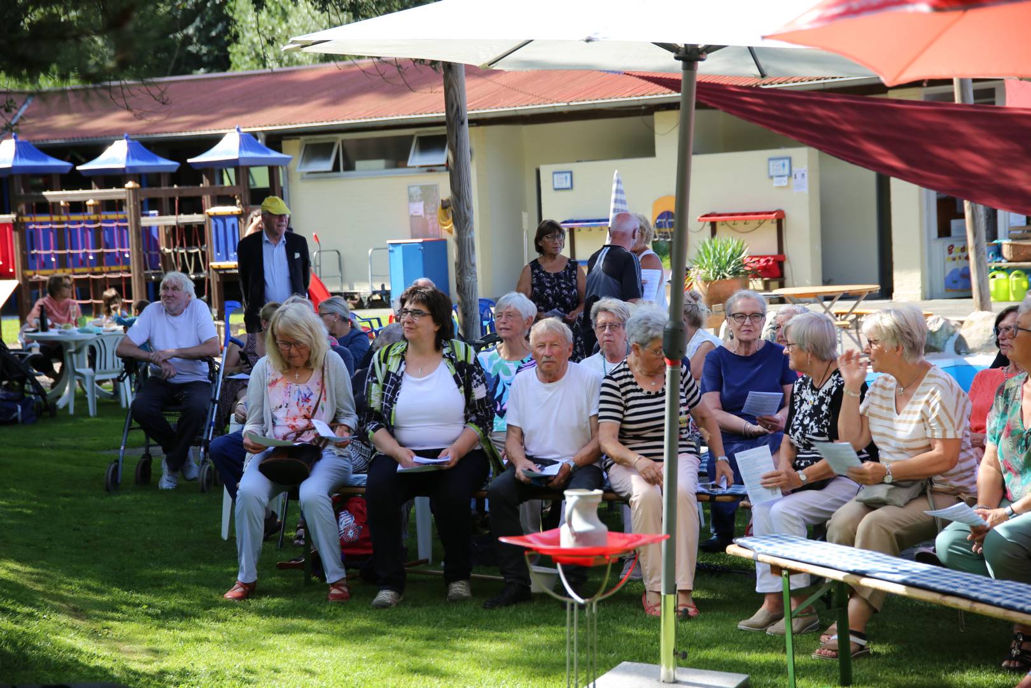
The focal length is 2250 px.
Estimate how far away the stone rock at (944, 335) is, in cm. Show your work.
Edge pixels: (926, 339), (964, 339)
Physical size ≈ 32.0 cm
Apparent size = 964 - 926 = 38 px
Depth = focal length × physical size / apparent size = 2250 × 32.0 / 38 = 1894.7 cm
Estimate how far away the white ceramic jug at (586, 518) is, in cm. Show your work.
Edge pixels: (583, 489), (583, 547)
Physical size ≈ 17.2 cm
Apparent size = 547 - 489 = 58 px
Depth = focal length × physical size / apparent size = 2250 × 17.2 / 58 = 667.2 cm
